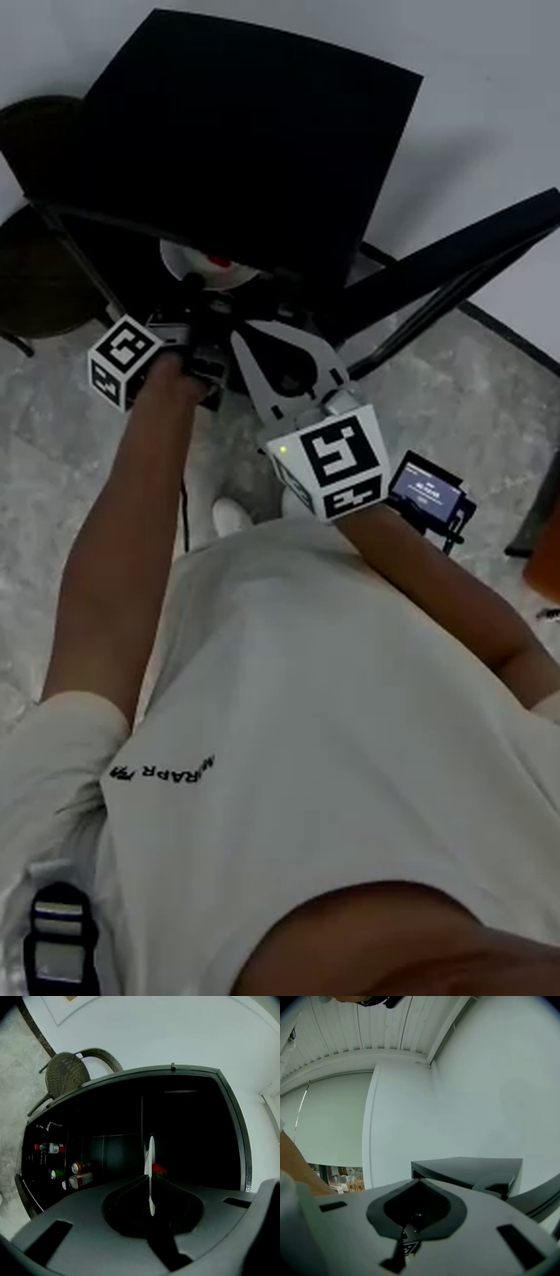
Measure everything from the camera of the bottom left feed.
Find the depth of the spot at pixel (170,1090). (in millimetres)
158 millimeters
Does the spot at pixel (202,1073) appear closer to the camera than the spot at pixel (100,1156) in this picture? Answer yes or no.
yes
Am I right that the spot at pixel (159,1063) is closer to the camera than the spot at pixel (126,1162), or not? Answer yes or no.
no
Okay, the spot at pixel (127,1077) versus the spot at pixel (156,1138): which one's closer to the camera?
the spot at pixel (127,1077)
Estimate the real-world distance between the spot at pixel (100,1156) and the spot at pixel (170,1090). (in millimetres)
484 millimeters
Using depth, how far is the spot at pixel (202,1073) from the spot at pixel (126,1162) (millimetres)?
456 millimeters
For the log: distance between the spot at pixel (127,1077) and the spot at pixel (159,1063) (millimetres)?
746 millimeters
